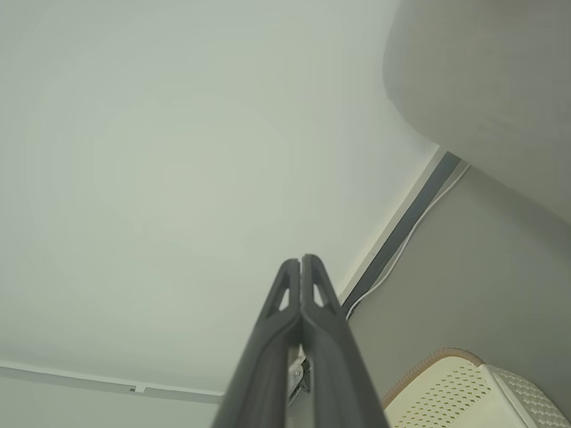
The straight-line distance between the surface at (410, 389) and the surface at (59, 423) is 0.84m.
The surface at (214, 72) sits 0.59m from the camera.
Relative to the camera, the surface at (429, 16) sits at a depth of 0.34m.
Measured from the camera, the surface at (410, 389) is 0.47m away.
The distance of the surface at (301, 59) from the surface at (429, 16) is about 0.30m.
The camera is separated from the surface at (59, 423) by 0.76m.
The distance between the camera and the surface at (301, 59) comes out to 0.60m.
